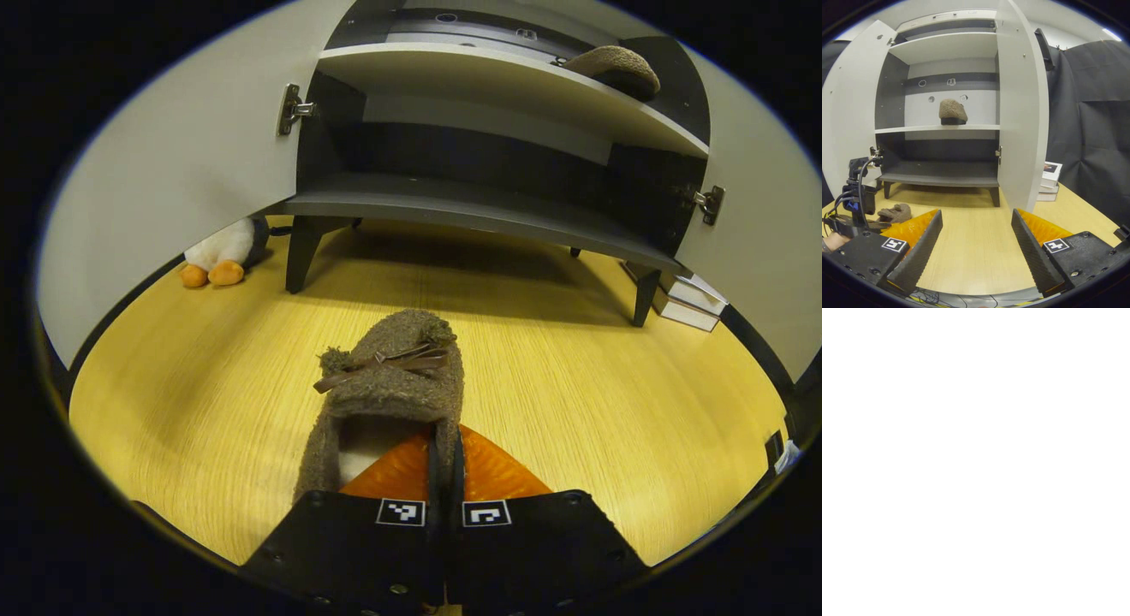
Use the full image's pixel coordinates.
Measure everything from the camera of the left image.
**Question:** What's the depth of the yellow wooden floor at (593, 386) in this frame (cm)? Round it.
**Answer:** Roughly 20 cm.

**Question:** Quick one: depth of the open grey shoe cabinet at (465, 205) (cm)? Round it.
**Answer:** It's 23 cm away.

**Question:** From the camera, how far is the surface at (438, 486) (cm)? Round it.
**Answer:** It's roughly 8 cm from the lens.

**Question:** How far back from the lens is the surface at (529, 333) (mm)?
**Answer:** 261 mm.

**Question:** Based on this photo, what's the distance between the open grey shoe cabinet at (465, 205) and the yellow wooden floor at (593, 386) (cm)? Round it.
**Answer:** About 22 cm.

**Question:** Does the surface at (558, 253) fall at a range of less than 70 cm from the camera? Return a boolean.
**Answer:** True

